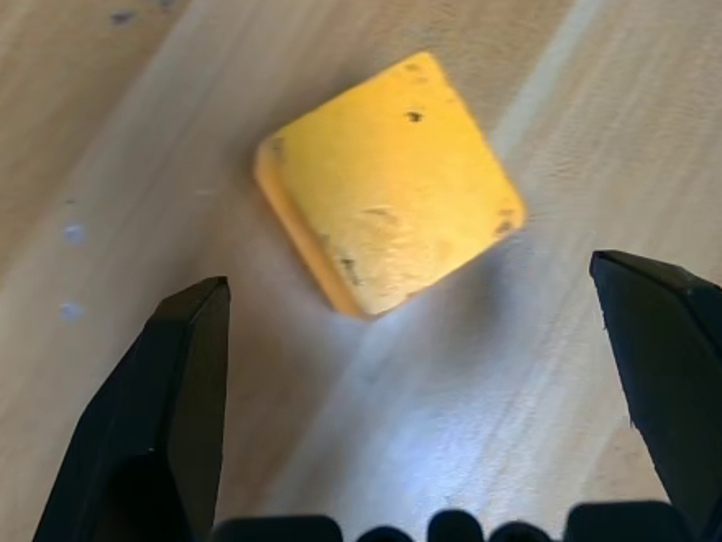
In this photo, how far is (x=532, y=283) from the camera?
16.9cm

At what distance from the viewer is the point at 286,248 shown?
6.24 inches

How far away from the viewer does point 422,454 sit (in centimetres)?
16.3

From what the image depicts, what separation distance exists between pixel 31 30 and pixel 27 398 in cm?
8.7

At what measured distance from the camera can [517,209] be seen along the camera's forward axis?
0.416 feet

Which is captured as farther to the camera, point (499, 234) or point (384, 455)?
point (384, 455)

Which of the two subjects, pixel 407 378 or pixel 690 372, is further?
pixel 407 378

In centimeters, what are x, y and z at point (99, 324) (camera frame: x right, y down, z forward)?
(-6.2, 1.3, 15.1)

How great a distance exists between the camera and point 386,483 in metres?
0.161

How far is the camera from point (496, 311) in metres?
0.167

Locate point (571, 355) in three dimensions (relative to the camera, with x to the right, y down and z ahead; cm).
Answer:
(5.5, 2.2, 17.0)

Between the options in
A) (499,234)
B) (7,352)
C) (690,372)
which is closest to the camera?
(690,372)

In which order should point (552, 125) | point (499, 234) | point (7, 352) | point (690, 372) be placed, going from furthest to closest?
1. point (552, 125)
2. point (7, 352)
3. point (499, 234)
4. point (690, 372)

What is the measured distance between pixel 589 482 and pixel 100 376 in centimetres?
12.6

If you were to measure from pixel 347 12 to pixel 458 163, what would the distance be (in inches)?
2.45

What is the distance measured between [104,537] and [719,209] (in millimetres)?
172

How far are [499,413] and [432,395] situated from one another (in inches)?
0.72

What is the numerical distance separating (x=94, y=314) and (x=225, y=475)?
5.0 cm

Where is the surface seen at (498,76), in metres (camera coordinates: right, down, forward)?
(0.035, -0.050, 0.168)

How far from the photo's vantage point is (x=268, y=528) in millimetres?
64

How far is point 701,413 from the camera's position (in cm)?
8.7

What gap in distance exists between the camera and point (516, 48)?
16.9cm

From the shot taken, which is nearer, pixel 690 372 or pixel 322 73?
pixel 690 372
